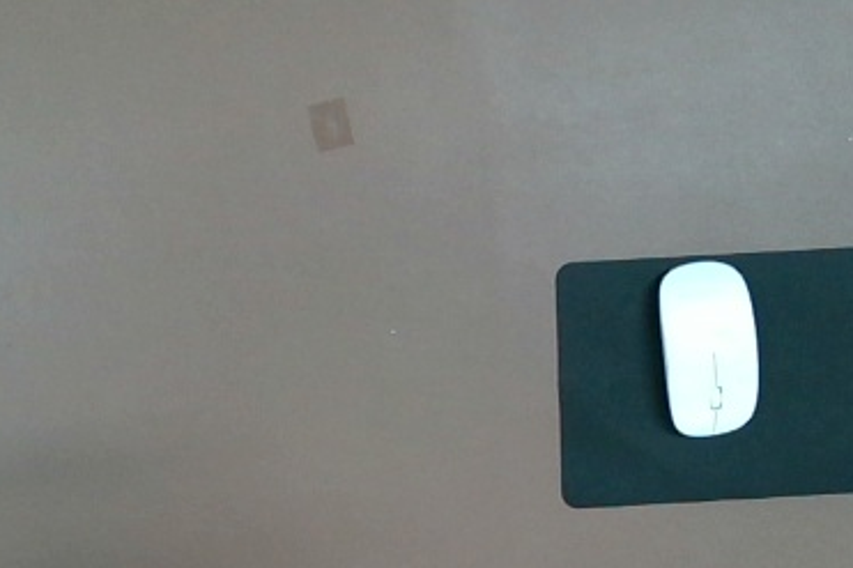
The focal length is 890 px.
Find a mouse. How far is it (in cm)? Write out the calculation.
Position in the image: (707, 318)
Opposite edges: (701, 260), (718, 434)
Apparent span = √((718 - 701)² + (434 - 260)²) = 175 px
True span ≈ 11.2 cm
Depth = focal length · true span / apparent span = 890 · 11.2 / 175 = 57.0 cm
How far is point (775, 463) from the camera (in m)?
0.584
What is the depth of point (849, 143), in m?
0.558
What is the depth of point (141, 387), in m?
0.581
